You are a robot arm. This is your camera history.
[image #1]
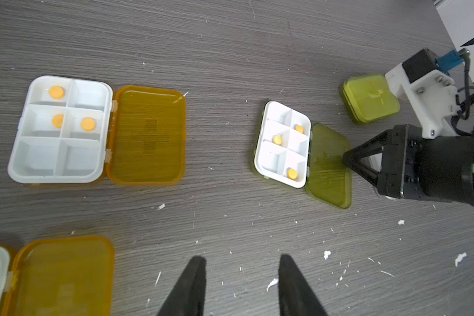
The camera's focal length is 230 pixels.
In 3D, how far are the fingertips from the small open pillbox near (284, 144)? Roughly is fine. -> ~20 centimeters.
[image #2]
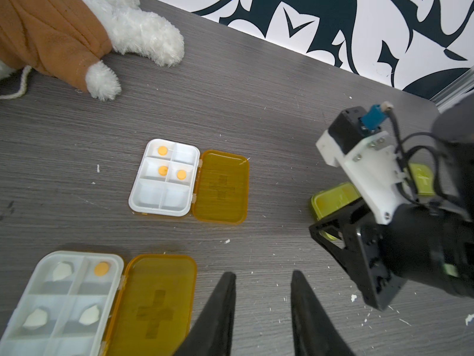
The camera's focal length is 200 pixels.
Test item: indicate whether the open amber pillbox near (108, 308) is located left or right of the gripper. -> Left.
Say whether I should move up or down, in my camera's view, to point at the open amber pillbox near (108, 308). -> Down.
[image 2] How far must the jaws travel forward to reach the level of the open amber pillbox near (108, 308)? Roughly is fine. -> ~5 centimeters.
